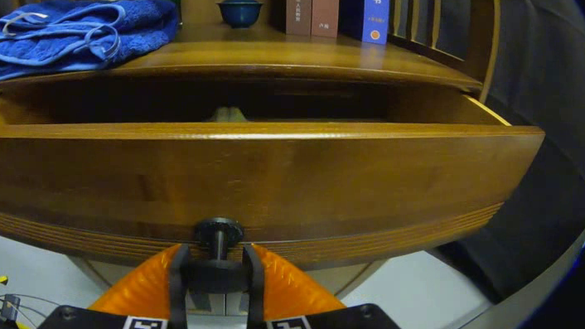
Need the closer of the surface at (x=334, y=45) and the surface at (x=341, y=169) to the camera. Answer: surface at (x=341, y=169)
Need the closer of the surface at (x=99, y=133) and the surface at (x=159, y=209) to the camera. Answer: surface at (x=99, y=133)
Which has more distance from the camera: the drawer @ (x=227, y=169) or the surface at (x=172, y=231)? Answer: surface at (x=172, y=231)
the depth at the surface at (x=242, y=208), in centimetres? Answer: 13.4
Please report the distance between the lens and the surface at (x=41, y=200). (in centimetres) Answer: 10.9
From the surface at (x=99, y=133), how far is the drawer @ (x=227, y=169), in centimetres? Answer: 6.1
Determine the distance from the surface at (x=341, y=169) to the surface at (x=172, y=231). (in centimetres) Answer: 9.8
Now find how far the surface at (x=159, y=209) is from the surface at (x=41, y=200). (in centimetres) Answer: 8.0
